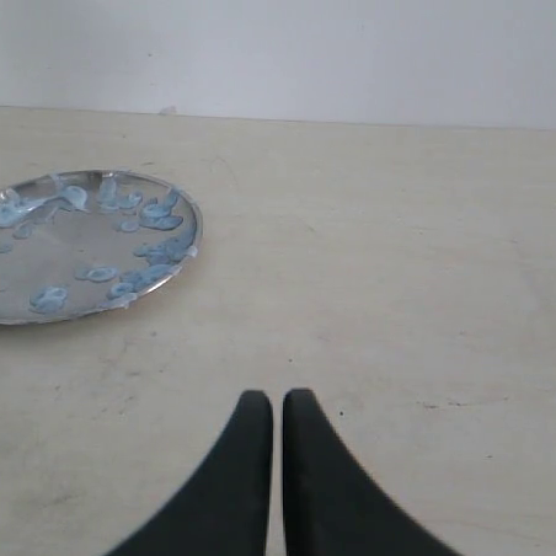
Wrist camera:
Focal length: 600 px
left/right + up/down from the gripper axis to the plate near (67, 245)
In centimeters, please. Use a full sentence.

To line the gripper up with the plate near (67, 245) in its own frame, it should move 16.3 cm left and 7.5 cm down.

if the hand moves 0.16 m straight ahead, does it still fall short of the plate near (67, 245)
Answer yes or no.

Yes

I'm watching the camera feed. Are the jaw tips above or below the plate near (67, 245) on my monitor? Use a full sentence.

In the 2D image, the jaw tips are below the plate near (67, 245).

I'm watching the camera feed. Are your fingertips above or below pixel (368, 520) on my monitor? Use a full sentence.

The fingertips appear above pixel (368, 520) in the picture.

